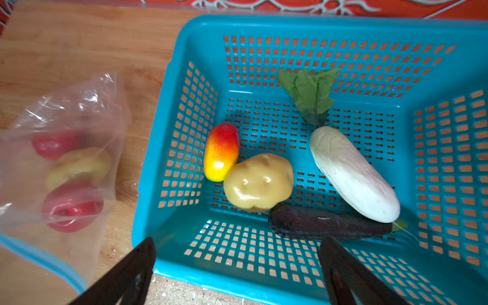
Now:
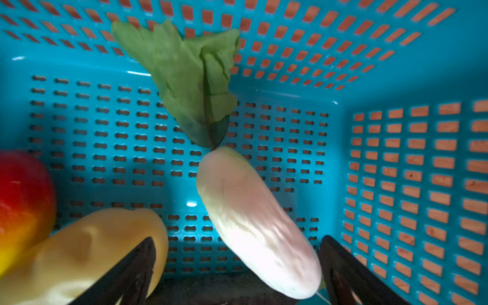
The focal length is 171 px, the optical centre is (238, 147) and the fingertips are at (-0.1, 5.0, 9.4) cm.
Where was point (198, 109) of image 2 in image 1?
[313, 105]
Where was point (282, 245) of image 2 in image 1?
[369, 174]
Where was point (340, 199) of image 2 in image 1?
[411, 172]
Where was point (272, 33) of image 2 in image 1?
[354, 68]
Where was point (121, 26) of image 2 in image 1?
[282, 72]
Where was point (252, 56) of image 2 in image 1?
[341, 80]
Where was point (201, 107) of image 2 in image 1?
[314, 105]
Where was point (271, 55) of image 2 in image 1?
[352, 78]
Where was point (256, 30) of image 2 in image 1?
[347, 67]
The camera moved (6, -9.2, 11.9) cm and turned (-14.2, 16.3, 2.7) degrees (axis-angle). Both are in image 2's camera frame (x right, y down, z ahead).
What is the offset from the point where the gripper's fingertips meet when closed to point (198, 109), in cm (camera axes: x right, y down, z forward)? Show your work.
In image 1: (313, 105)
Lens distortion: small
Without the rotation = (313, 105) rotated by (14.2, -16.3, -2.7) degrees = (261, 59)
Parallax in x = 261 − 198 = 63 px
Pixels from centre = 261 − 238 = 23 px
Depth = (focal length × move right − pixels from centre × move ahead) / parallax = (171 × 6 − 23 × 11.9) / 63 = (1026 − 273.7) / 63 = 752.3 / 63 = 11.9 cm
Right of the camera ≈ -2.8 cm
Down from the camera ≈ -2.5 cm
Offset = (right, down, depth) − fingertips = (-2.8, -2.5, 11.9) − (-0.1, 5.0, 9.4) = (-2.7, -7.5, 2.5) cm
Would closing now pinch that exact spot? no
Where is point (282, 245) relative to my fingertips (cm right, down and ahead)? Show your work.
In image 1: (369, 174)
Lens distortion: small
Without the rotation = (369, 174) rotated by (14.2, -16.3, -2.7) degrees = (304, 126)
Parallax in y = 126 − 245 = -119 px
Pixels from centre = 126 − 147 = -21 px
Depth = (focal length × move down − pixels from centre × move ahead) / parallax = (171 × (-9.2) − (-21) × 11.9) / (-119) = (-1573.2 − (-249.9)) / (-119) = -1323.3 / (-119) = 11.1 cm
Right of the camera ≈ 2.9 cm
Down from the camera ≈ 6.0 cm
Offset = (right, down, depth) − fingertips = (2.9, 6.0, 11.1) − (-0.1, 5.0, 9.4) = (3.0, 1.0, 1.7) cm
Would closing now pinch that exact spot? maybe
